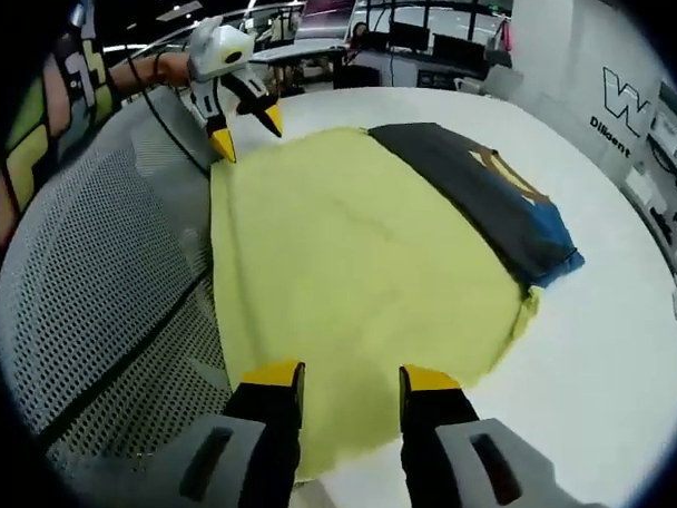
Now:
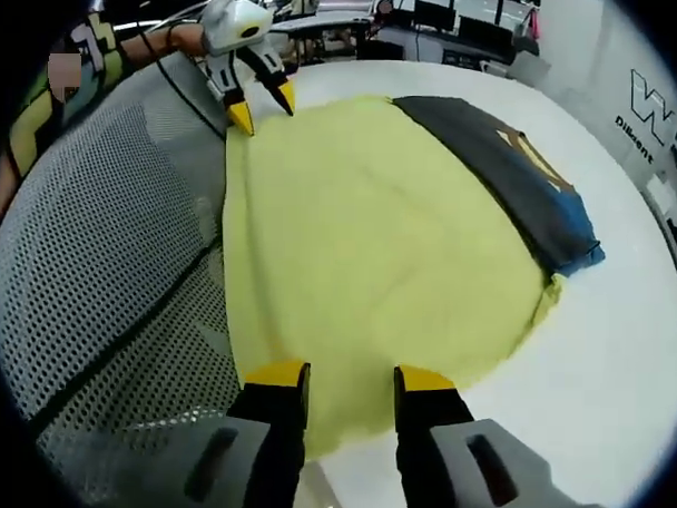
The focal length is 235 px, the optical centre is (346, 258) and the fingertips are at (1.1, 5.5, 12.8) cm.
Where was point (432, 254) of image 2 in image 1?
[409, 279]
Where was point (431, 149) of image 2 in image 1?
[404, 176]
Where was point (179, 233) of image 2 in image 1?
[170, 267]
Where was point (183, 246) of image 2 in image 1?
[174, 280]
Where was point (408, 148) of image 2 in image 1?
[382, 179]
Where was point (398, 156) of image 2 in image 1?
[373, 188]
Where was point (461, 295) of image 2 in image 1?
[439, 317]
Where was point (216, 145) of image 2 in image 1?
[200, 178]
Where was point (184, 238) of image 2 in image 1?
[174, 273]
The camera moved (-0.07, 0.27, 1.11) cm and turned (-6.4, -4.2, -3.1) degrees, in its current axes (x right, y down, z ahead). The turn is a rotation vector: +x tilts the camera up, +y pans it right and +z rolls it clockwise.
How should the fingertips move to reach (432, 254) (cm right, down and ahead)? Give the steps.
Match in image 1: (409, 279)
Lens distortion: small
Corrected for the turn = (409, 279) rotated by (6.4, 4.2, 3.1) degrees = (427, 257)
Parallax in x = 427 - 432 = -5 px, too small to triangulate
Estimated depth ~ 15.9 cm
Right of the camera ~ 6.1 cm
Down from the camera ~ -0.3 cm
Offset = (right, down, depth) - fingertips = (6.1, -0.3, 15.9) - (1.1, 5.5, 12.8) = (5.0, -5.8, 3.1) cm
Is that point where the fingertips would close? no
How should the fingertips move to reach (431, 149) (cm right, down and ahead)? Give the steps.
Match in image 1: (404, 176)
Lens distortion: too large to triangulate
Estimated depth ~ 22.3 cm
Right of the camera ~ 9.1 cm
Down from the camera ~ -11.7 cm
Offset = (right, down, depth) - fingertips = (9.1, -11.7, 22.3) - (1.1, 5.5, 12.8) = (8.0, -17.2, 9.5) cm
Is that point where the fingertips would close? no
